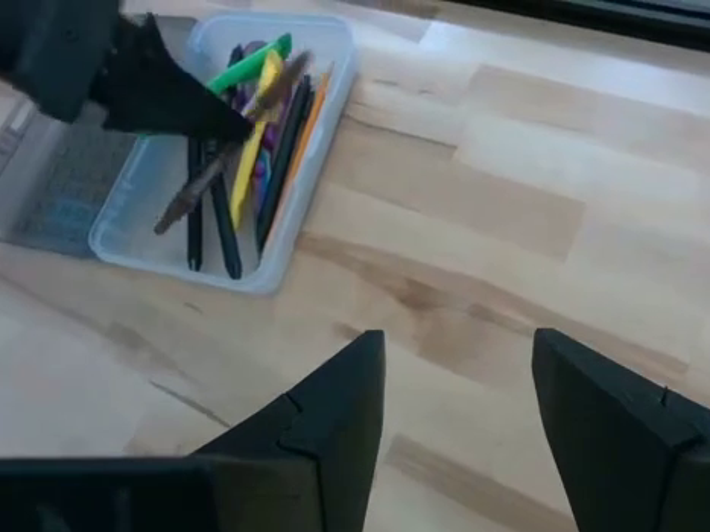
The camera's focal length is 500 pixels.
### If horizontal pixel positions are counted from the image's right edge, is the yellow pen near (275, 63)'s value larger or smaller than the gripper's?
A) larger
B) smaller
A

### If the green pen near (240, 73) were knocked straight sideways toward the farther of the photo's left and right edges, which edge would it head for, left or right?
A) right
B) left
A

